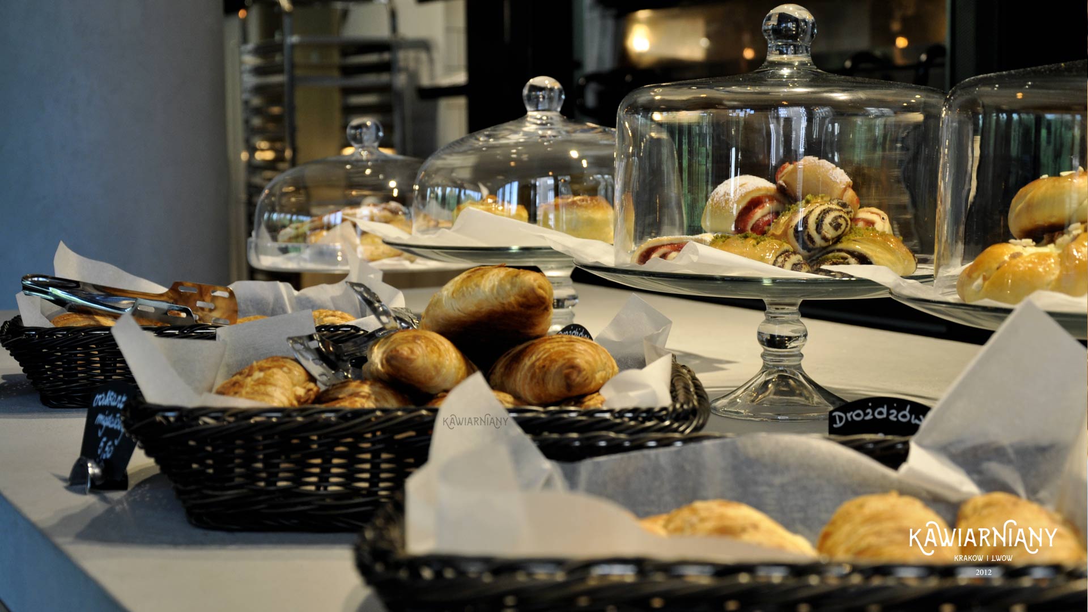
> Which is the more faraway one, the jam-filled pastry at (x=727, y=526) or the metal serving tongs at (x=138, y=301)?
I'd go with the metal serving tongs.
